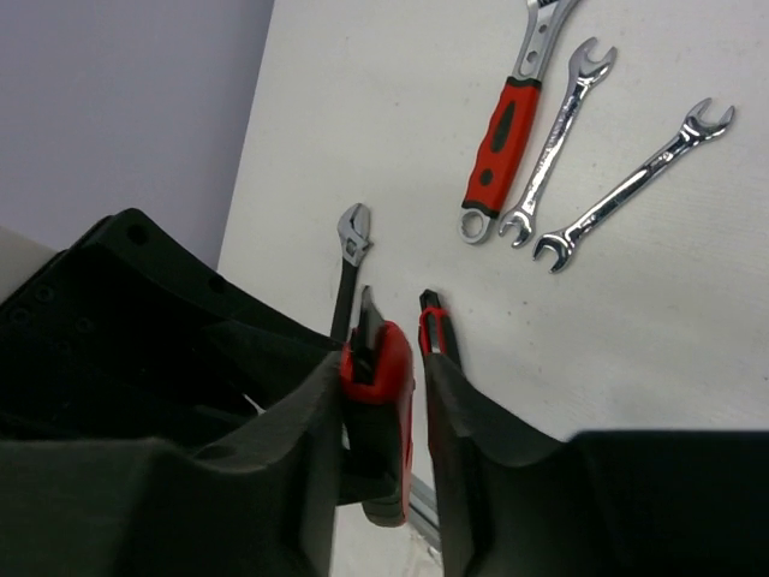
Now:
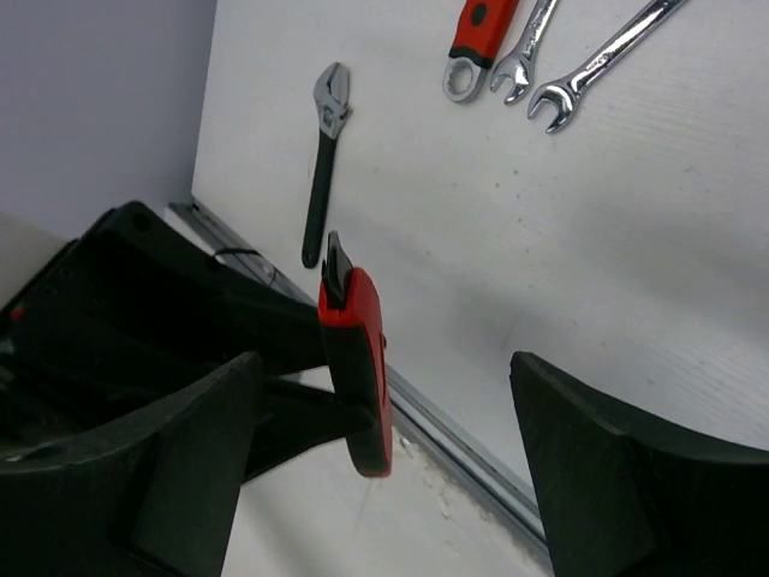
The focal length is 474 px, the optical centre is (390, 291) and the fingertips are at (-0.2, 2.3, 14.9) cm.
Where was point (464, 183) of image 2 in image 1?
[479, 310]
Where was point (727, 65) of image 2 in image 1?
[689, 230]
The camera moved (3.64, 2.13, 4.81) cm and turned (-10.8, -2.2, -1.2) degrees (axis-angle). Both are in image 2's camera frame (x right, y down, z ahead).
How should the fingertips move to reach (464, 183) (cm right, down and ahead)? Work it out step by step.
Match in image 1: (479, 310)
Lens distortion: small
With the camera's turn undone = (479, 310) rotated by (10.8, 2.2, 1.2) degrees = (500, 222)
Shift in y = 222 - 183 = 39 px
Pixels from centre = 222 - 291 = -69 px
Depth = (focal length * move down - pixels from centre * move ahead) / shift = (474 * 2.13 - (-69) * 4.81) / 39 = (1009.62 - (-331.89)) / 39 = 1341.51 / 39 = 34.4 cm
Right of the camera = (x - centre x) * depth / focal length = (464 - 390) * 34.4 / 474 = 5.4 cm
Down from the camera = (y - centre y) * depth / focal length = (183 - 291) * 34.4 / 474 = -7.8 cm
From the fingertips = (right, down, depth) - fingertips = (5.4, -7.8, 34.4) - (-0.2, 2.3, 14.9) = (5.6, -10.1, 19.5) cm
Between the fingers? no
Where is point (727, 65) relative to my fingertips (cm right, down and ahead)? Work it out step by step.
Match in image 1: (689, 230)
Lens distortion: small
With the camera's turn undone = (689, 230) rotated by (10.8, 2.2, 1.2) degrees = (731, 140)
Shift in y = 140 - 65 = 75 px
Pixels from centre = 140 - 291 = -151 px
Depth = (focal length * move down - pixels from centre * move ahead) / shift = (474 * 2.13 - (-151) * 4.81) / 75 = (1009.62 - (-726.31)) / 75 = 1735.93 / 75 = 23.1 cm
Right of the camera ~ 16.6 cm
Down from the camera ~ -11.2 cm
From the fingertips = (right, down, depth) - fingertips = (16.6, -11.2, 23.1) - (-0.2, 2.3, 14.9) = (16.8, -13.5, 8.2) cm
Between the fingers? no
